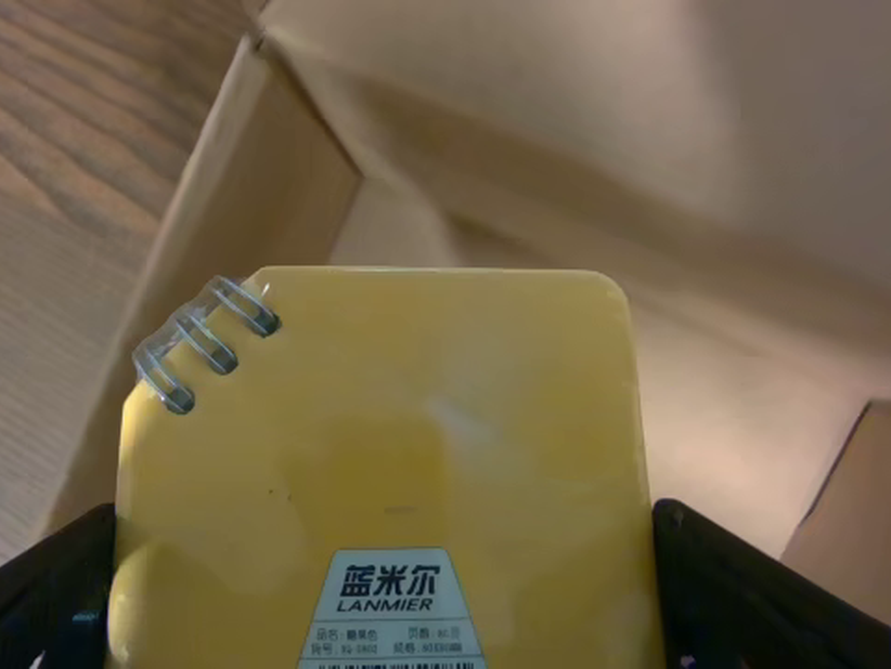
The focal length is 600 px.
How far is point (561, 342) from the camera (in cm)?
8.9
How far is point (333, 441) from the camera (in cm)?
8.5
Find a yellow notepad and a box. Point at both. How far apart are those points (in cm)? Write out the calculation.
Yellow notepad: pixel (381, 489), depth ≈ 8.4 cm
Box: pixel (448, 131), depth ≈ 13.0 cm
Offset across the image ≈ 6.7 cm
Depth offset = 13.0 - 8.4 = 4.6 cm
Distance = √(offset across the image² + depth offset²) = √(6.7² + 4.6²) = 8.1 cm
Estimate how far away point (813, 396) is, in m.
0.19
